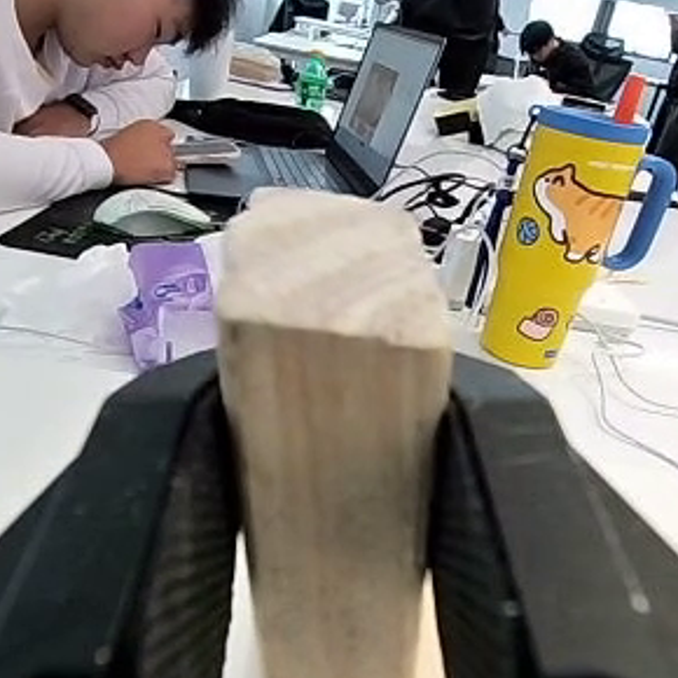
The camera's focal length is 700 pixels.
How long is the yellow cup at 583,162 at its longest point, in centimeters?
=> 21.1 cm
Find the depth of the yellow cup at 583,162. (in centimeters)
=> 54.6 cm
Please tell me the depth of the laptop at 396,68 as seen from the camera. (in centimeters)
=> 100.7 cm
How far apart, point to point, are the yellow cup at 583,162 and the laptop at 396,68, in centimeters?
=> 52.6 cm
